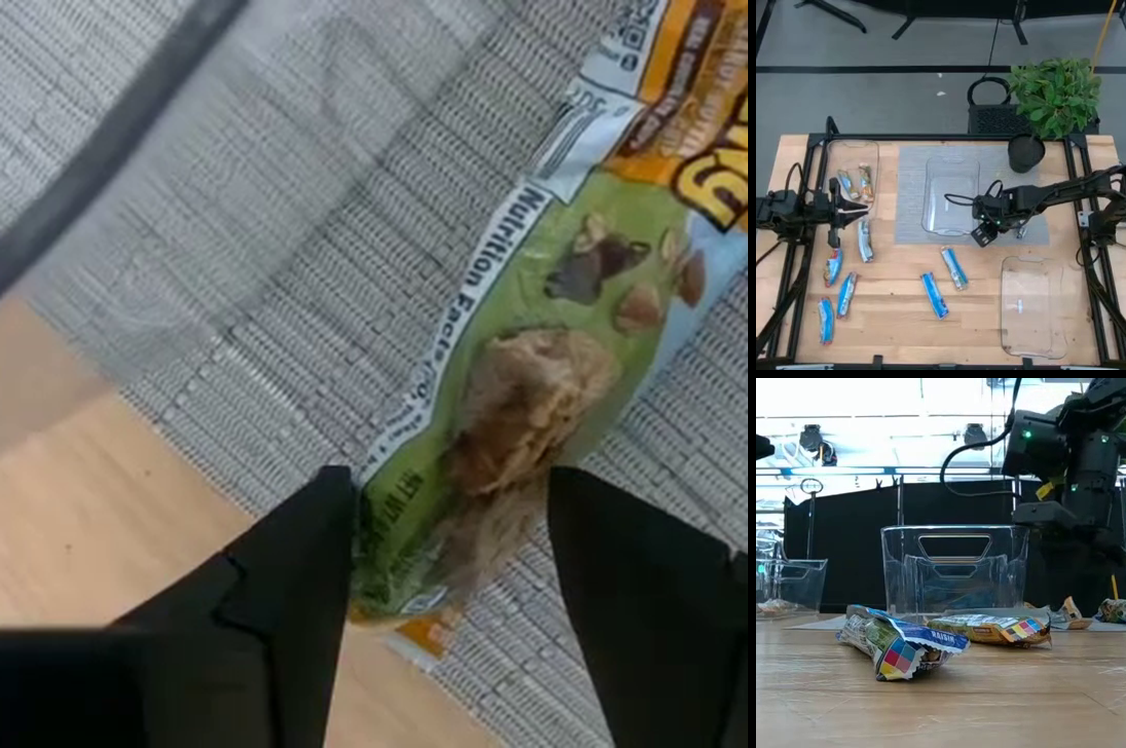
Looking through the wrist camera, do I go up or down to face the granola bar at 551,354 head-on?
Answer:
That's a move up.
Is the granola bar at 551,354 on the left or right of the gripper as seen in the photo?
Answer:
Right, that's it.
